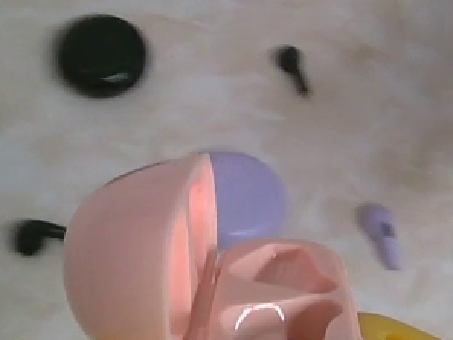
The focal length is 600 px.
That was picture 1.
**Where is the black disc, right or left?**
Left.

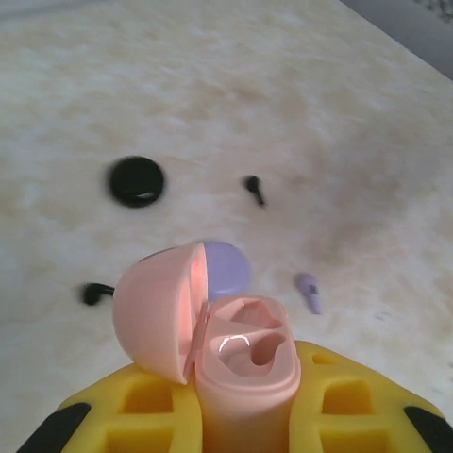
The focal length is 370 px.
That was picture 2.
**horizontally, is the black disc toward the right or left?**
Left.

